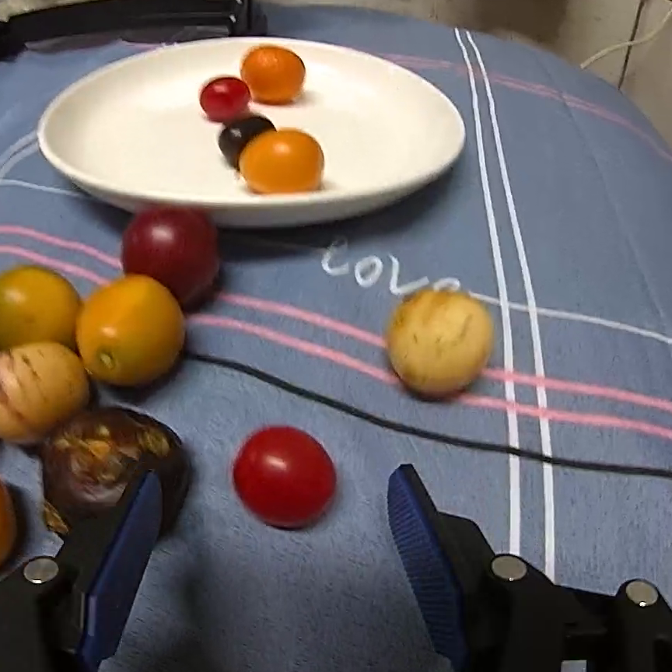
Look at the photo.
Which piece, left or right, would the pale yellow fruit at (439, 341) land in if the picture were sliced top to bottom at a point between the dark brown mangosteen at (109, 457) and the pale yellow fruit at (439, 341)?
right
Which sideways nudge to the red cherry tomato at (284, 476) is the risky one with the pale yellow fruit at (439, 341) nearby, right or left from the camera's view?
right
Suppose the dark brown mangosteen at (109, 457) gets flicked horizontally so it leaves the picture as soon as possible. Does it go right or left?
left
